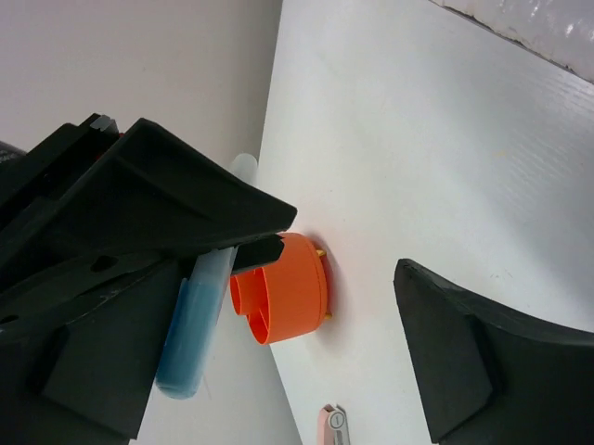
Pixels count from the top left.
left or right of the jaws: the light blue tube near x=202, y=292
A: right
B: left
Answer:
B
